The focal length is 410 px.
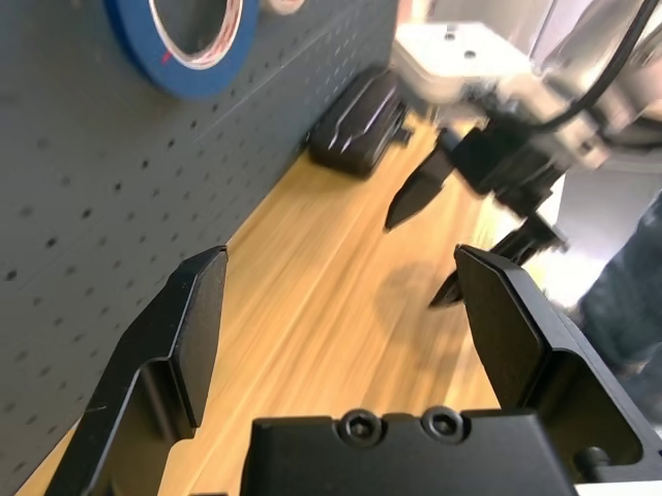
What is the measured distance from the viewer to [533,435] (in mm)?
61

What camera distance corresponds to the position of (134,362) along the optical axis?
0.077m

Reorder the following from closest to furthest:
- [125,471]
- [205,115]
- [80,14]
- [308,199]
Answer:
[125,471], [80,14], [205,115], [308,199]

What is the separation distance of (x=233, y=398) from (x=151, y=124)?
0.207 m

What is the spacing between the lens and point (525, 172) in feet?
0.855

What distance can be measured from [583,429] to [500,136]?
21.6cm

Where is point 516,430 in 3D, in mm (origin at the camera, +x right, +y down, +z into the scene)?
(28, 27, 61)

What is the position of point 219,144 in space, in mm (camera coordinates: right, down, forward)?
(-91, -88, 334)

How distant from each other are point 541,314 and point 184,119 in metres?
0.268

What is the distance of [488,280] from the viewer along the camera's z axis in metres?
0.109

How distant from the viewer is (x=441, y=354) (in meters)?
0.351

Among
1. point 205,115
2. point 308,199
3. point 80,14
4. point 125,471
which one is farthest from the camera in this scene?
point 308,199

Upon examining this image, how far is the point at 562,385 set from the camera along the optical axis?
84mm

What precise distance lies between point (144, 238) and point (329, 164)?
0.242 meters

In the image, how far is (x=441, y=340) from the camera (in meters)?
0.359

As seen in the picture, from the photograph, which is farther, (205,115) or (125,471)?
(205,115)

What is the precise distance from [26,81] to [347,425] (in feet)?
0.682

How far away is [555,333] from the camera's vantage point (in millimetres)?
85

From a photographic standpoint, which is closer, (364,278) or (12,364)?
(12,364)

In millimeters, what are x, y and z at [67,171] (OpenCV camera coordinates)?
(-138, -42, 212)

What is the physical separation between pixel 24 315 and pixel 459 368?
310 mm

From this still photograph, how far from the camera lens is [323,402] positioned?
319mm
